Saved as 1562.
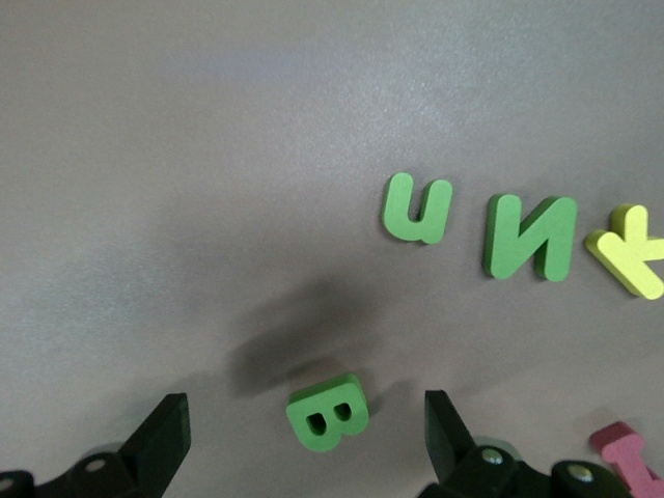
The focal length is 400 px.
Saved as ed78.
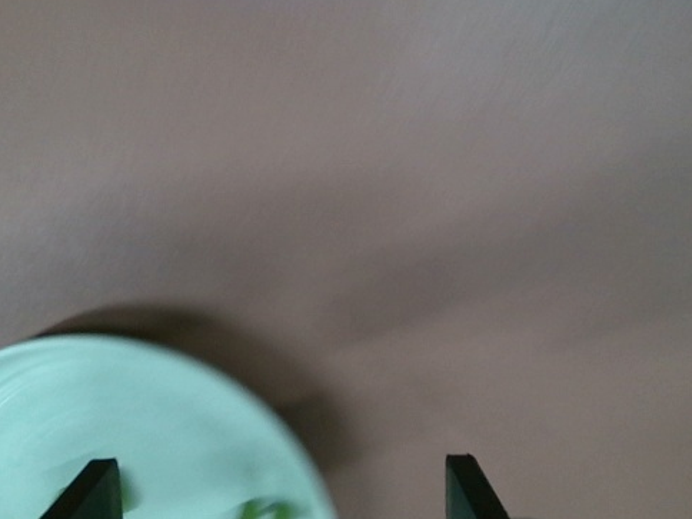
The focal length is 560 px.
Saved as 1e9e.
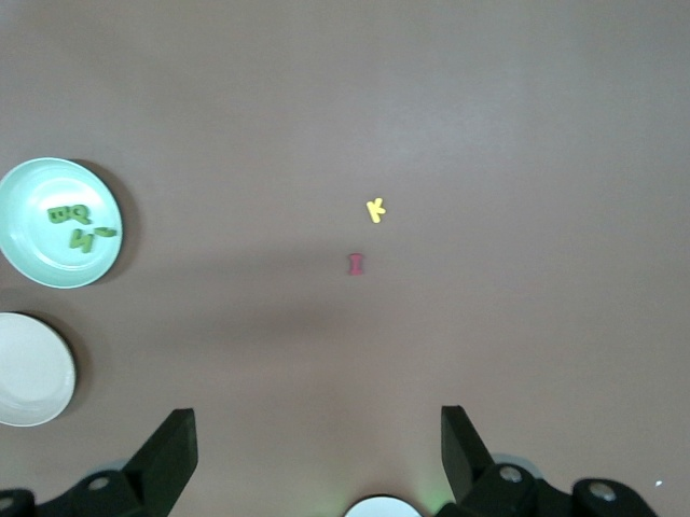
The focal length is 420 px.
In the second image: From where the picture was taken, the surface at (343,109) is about 25.0 centimeters away.
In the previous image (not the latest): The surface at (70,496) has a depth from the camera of 12.1 centimeters.
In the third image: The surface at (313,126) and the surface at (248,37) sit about 14.4 centimeters from each other.
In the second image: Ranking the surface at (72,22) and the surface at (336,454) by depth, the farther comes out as the surface at (336,454).
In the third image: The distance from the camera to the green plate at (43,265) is 61.3 centimeters.
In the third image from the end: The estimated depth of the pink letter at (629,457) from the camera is 15.0 centimeters.
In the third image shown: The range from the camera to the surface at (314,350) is 64.1 centimeters.
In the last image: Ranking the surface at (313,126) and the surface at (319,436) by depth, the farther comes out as the surface at (319,436).
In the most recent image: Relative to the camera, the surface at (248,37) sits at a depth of 55.5 centimeters.
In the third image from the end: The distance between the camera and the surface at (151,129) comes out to 13.5 centimeters.
